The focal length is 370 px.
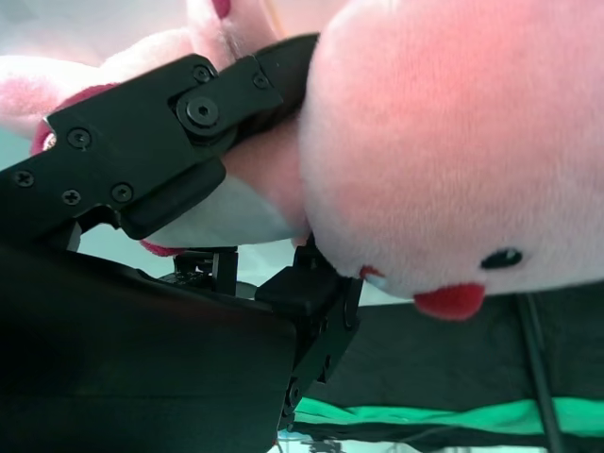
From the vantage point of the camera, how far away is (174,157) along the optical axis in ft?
0.247

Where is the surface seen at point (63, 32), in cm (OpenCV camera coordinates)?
(-9.9, -8.1, 15.1)

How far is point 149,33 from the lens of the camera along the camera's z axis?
15.1 centimetres

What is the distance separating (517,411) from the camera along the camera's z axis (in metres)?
0.508

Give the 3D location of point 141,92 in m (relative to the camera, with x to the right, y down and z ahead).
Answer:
(-0.031, -0.026, 0.071)

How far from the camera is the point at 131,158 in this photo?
0.070 meters

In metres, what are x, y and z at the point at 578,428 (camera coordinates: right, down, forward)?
(0.374, 0.273, 0.502)

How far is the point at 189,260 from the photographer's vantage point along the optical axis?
0.120 metres

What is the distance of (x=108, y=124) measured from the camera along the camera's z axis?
6.8 cm

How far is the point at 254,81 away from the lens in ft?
0.274

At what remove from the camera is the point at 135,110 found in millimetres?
70

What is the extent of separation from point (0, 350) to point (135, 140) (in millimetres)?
40

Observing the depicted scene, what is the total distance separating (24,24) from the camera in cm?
14.7
